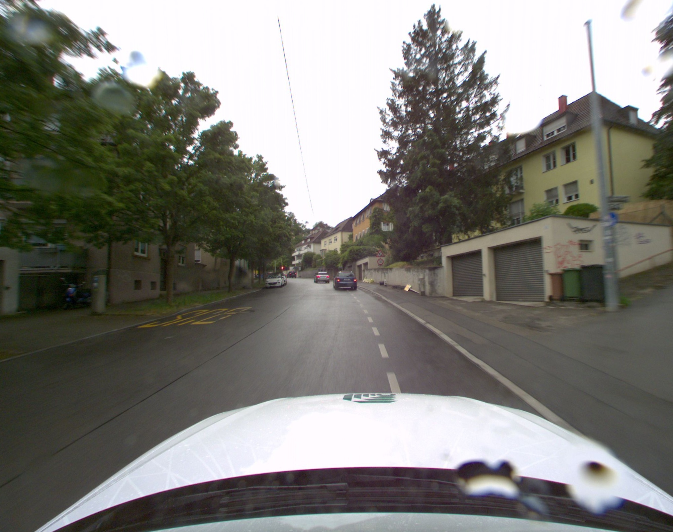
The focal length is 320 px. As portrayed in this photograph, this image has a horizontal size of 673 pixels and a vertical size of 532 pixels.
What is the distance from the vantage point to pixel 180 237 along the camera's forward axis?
16.3 meters

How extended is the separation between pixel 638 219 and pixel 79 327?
2203 centimetres

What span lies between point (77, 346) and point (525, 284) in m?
13.8

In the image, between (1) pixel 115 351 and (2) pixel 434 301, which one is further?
(2) pixel 434 301

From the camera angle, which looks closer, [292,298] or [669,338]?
[669,338]

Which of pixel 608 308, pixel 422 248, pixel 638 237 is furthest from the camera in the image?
pixel 422 248

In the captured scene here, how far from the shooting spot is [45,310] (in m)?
15.0

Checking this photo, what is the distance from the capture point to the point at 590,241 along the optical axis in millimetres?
10761

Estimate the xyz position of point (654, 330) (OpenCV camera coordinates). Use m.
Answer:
(6.12, 1.23, 5.62)

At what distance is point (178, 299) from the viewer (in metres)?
16.3

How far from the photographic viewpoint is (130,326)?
1126cm

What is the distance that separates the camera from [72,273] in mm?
16831

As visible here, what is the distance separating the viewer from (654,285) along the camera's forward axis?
27.8 feet

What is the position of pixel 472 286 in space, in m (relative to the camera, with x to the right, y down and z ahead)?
(6.54, 0.97, 14.84)

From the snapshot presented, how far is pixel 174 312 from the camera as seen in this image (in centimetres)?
1421

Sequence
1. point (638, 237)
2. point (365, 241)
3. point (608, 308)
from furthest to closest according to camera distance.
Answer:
point (365, 241), point (638, 237), point (608, 308)

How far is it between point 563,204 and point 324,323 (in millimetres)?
22171

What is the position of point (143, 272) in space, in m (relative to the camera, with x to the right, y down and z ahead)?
(-11.09, 0.39, 19.85)

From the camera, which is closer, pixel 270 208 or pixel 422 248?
pixel 422 248

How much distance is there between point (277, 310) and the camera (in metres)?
12.5

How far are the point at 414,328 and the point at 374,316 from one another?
2.57 m

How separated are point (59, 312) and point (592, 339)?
18.4m

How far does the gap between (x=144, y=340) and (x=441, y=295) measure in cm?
1328
